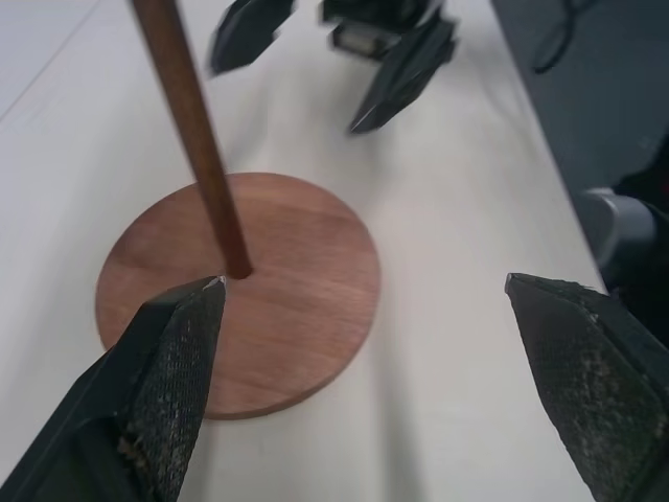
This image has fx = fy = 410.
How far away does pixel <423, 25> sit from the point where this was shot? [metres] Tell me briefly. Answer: The depth of pixel <423, 25> is 0.187 m.
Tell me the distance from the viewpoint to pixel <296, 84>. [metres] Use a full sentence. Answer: From the look of it, pixel <296, 84> is 0.320 m from the camera.
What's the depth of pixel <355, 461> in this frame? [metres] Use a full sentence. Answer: The estimated depth of pixel <355, 461> from the camera is 0.170 m.
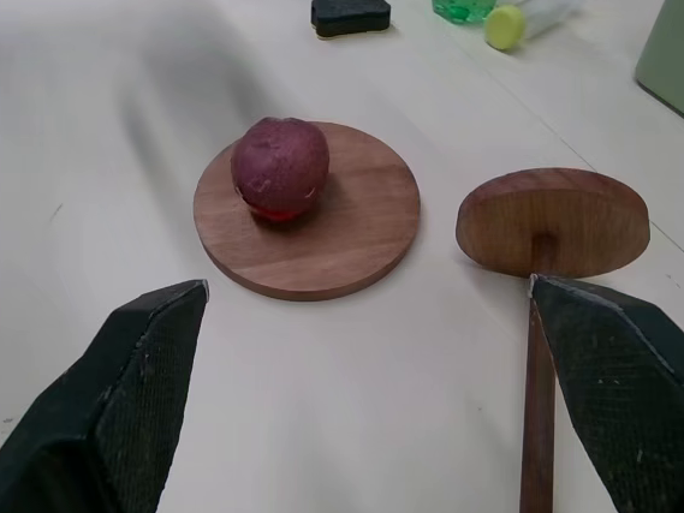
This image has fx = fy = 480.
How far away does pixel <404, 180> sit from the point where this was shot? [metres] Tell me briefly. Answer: The depth of pixel <404, 180> is 0.312 m.
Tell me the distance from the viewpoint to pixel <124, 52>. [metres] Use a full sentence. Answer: From the look of it, pixel <124, 52> is 0.405 m from the camera.
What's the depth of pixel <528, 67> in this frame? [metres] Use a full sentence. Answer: The estimated depth of pixel <528, 67> from the camera is 0.413 m.
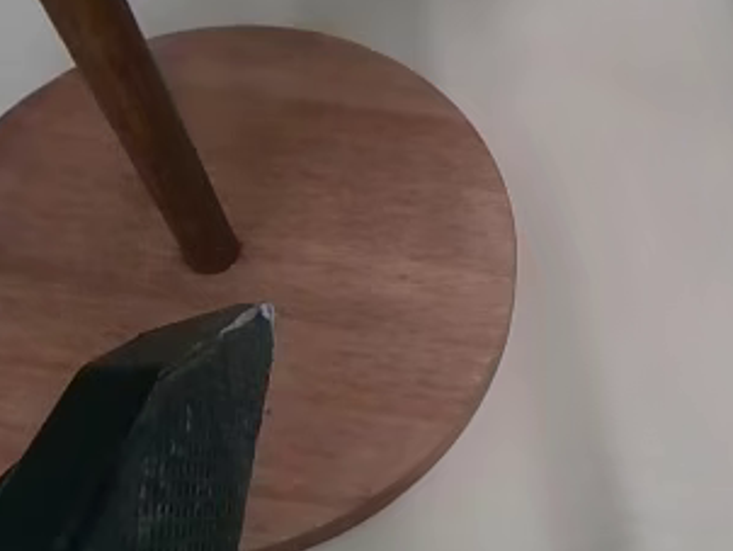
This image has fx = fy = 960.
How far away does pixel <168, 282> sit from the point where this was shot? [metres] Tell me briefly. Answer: The depth of pixel <168, 282> is 0.231 m.
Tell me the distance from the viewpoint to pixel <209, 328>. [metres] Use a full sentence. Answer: From the look of it, pixel <209, 328> is 0.094 m from the camera.
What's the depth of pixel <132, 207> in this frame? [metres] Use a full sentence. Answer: The estimated depth of pixel <132, 207> from the camera is 0.242 m.
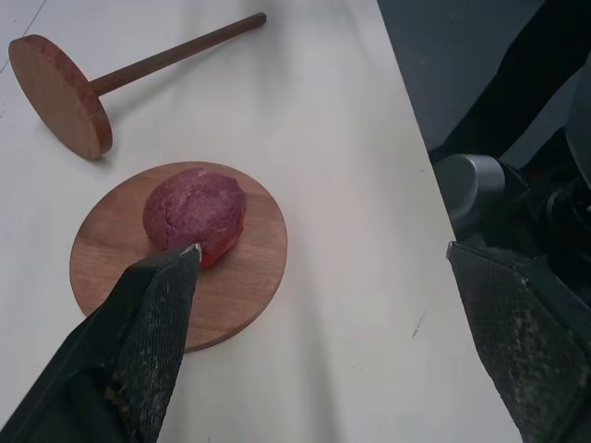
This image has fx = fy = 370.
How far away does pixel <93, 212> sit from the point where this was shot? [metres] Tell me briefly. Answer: The depth of pixel <93, 212> is 0.252 m.
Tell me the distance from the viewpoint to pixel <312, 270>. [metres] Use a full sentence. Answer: From the look of it, pixel <312, 270> is 0.248 m from the camera.
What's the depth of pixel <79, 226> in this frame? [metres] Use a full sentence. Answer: The estimated depth of pixel <79, 226> from the camera is 0.256 m.
